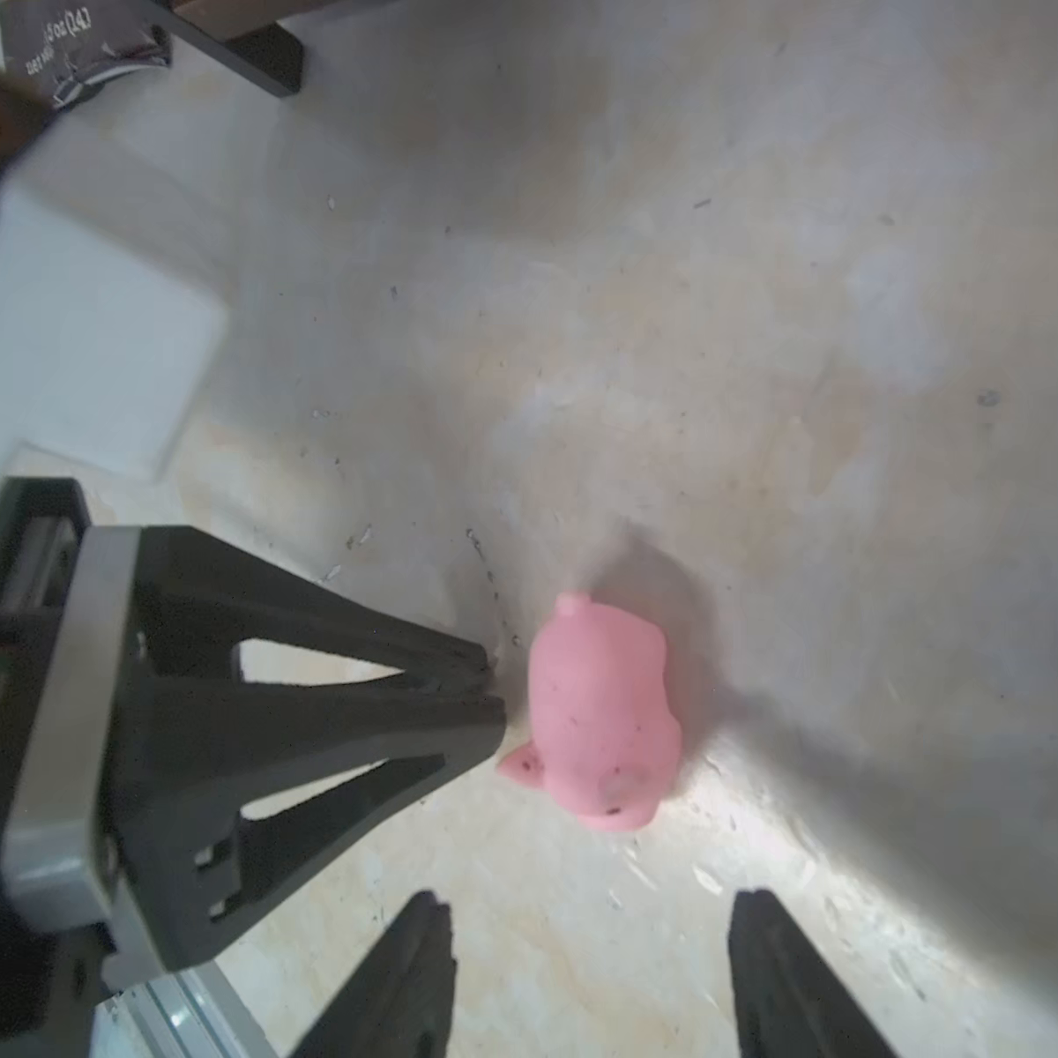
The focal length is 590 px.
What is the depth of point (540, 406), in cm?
15.2
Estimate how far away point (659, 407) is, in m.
0.133
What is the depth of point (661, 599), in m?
0.135
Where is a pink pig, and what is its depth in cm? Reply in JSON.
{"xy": [602, 751], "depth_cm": 11.6}
